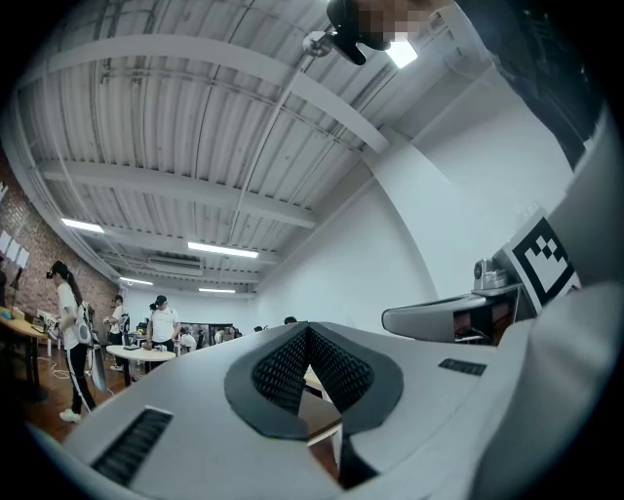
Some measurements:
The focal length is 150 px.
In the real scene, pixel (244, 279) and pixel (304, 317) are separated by 3.14 m, point to point.
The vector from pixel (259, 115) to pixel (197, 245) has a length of 2.12 m.
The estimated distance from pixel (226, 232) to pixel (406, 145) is 3.43 m.
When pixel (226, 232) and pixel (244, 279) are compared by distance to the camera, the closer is pixel (226, 232).
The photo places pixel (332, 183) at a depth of 2.35 m.
